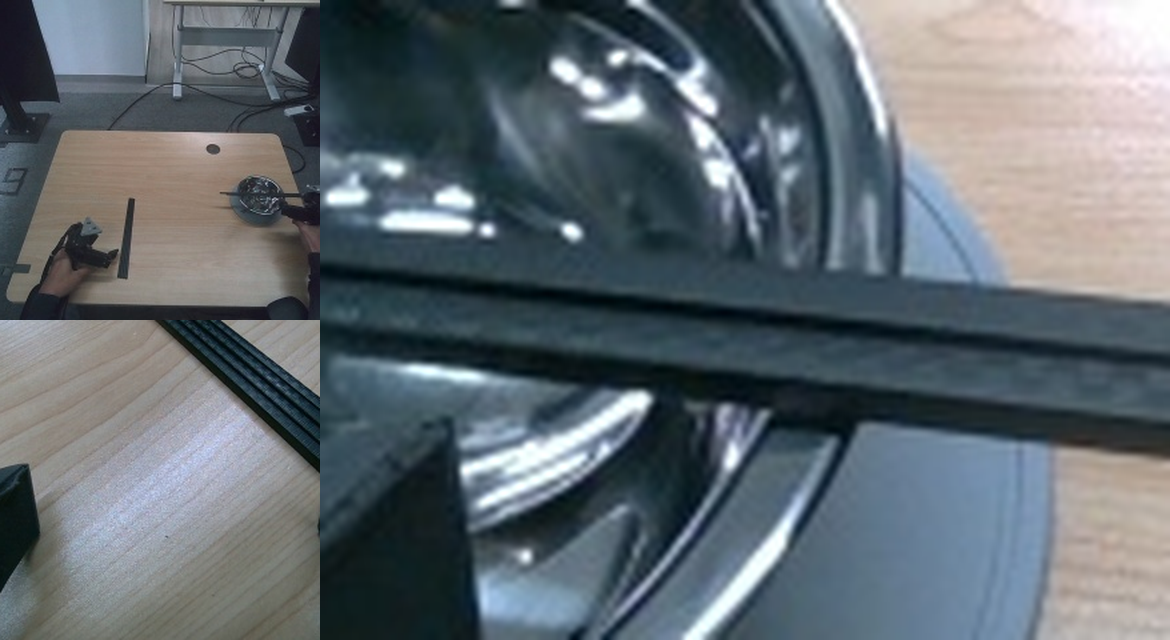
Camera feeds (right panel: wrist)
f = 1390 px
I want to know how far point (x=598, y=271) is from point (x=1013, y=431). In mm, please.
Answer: roughly 36 mm
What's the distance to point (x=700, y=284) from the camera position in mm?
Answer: roughly 113 mm
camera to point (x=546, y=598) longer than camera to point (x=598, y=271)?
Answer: yes
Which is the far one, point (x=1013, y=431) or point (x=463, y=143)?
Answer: point (x=463, y=143)
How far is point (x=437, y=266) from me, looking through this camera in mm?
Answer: roughly 118 mm
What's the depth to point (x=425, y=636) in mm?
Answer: roughly 84 mm
